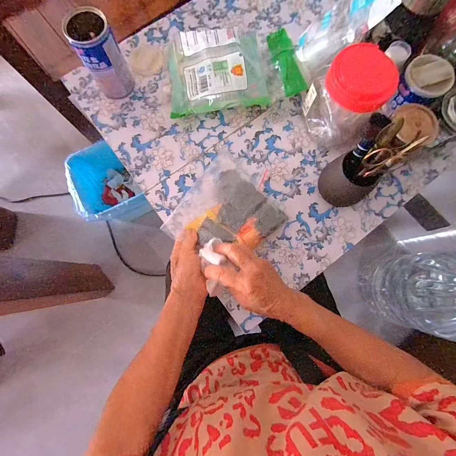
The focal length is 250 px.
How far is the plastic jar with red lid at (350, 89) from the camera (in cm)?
41.3
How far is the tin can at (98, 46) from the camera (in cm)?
43.1
